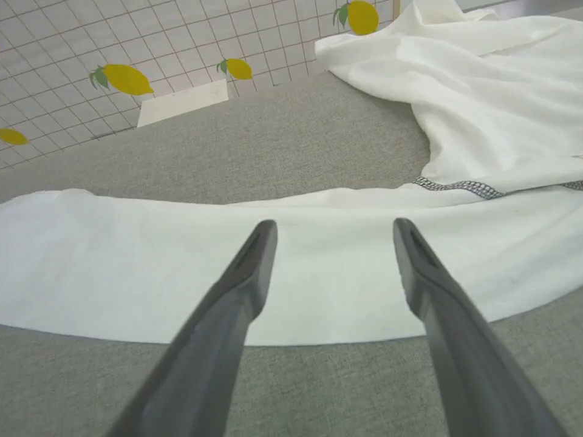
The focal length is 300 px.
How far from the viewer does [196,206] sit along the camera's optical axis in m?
0.22

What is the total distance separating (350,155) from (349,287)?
0.349ft

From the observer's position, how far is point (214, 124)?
291 mm

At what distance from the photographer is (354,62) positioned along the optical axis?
0.28 m

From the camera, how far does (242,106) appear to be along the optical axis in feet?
0.99

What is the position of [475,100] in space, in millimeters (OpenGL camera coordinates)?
(148, 96, -221)

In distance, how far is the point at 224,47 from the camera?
0.72 m

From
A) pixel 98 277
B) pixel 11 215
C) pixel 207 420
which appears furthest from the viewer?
pixel 11 215

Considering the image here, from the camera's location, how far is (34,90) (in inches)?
28.23

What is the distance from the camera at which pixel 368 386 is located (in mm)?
139

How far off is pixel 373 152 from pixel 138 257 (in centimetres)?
18.2

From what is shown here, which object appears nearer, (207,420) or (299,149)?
(207,420)

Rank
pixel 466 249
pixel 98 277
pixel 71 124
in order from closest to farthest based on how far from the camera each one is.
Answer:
pixel 466 249 → pixel 98 277 → pixel 71 124

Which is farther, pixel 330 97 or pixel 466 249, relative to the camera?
pixel 330 97

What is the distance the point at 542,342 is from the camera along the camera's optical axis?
12.9cm

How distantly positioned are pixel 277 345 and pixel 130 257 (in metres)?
0.12

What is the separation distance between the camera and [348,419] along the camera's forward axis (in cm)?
13.4

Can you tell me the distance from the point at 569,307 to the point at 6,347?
323 mm

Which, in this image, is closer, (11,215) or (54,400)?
(54,400)

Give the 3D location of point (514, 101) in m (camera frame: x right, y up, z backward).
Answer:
(0.179, 0.094, -0.215)

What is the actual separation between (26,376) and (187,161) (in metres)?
0.17

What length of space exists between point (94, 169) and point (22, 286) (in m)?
0.12

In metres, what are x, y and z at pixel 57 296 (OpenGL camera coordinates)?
(-0.152, -0.051, -0.207)
